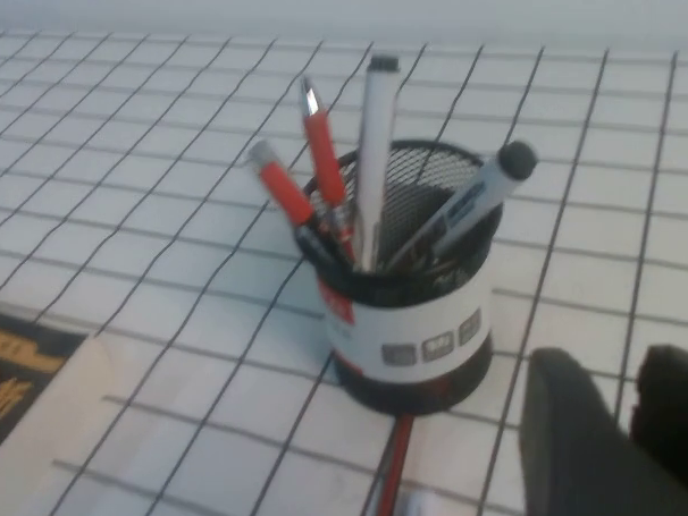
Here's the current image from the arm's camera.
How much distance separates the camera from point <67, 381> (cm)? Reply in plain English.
Looking through the camera, point <67, 381> is about 36 centimetres away.
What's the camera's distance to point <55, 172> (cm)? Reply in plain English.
In this image, the depth of point <55, 172> is roughly 56 centimetres.
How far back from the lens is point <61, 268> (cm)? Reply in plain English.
The distance from the camera to point <61, 268> is 47 centimetres.
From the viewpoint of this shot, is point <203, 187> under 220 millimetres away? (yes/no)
No.
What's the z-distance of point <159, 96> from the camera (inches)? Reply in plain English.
Relative to the camera, point <159, 96> sits at a depth of 24 inches.
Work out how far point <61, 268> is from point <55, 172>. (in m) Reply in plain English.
The actual distance between point <61, 268> and point <55, 172> is close to 0.12 metres.
